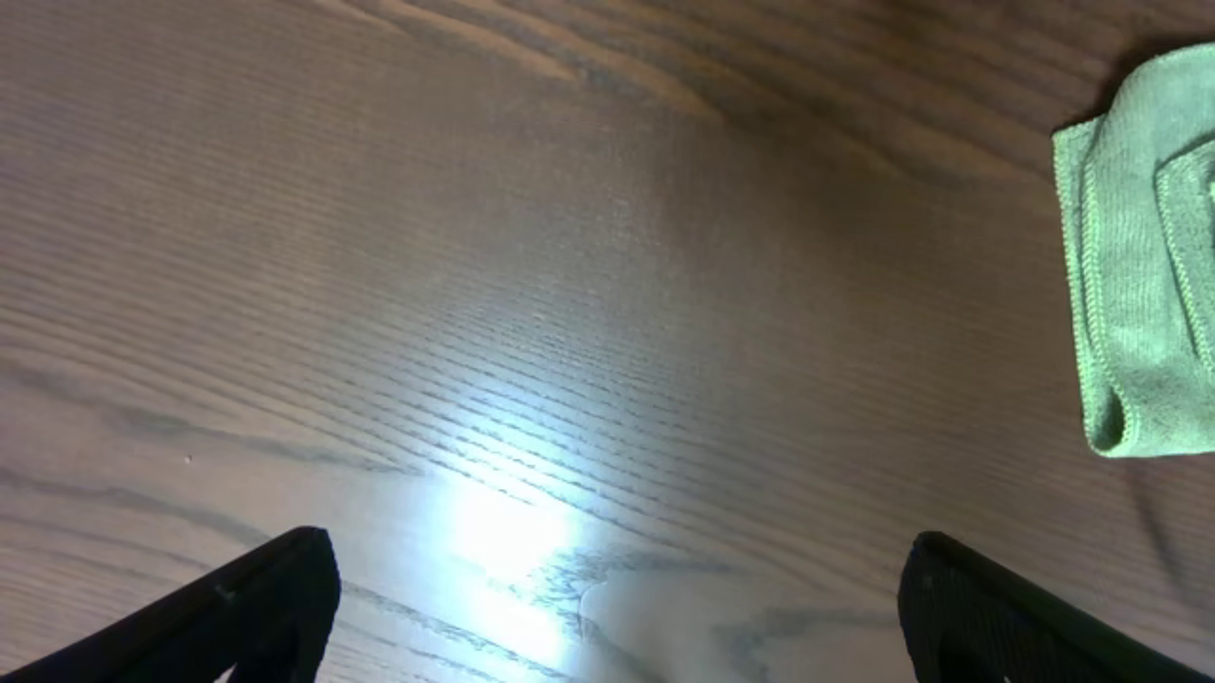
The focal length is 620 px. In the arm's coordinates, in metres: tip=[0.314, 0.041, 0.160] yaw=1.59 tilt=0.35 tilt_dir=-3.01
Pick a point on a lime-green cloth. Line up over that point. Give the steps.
Lime-green cloth: at (1136, 154)
Going straight down, the gripper lands at: (626, 378)
Error right in the picture ≈ 0.191 m
Error up in the picture ≈ 0.090 m
Picture right, in the arm's axes = (cos(yaw), sin(yaw)) = (cos(1.59), sin(1.59)) = (-0.019, 1.000)
Picture up, in the arm's axes = (-sin(yaw), cos(yaw)) = (-1.000, -0.019)
Move = error right · picture right + error up · picture up = 0.191 · (-0.019, 1.000) + 0.090 · (-1.000, -0.019) = (-0.094, 0.189) m
Target = tip + move = (0.314, 0.041) + (-0.094, 0.189) = (0.220, 0.230) m
Length of the move = √((-0.094)² + 0.189²) = 0.211 m
Lined up already (within 0.02 m)? 0.211 ≥ 0.02, so no
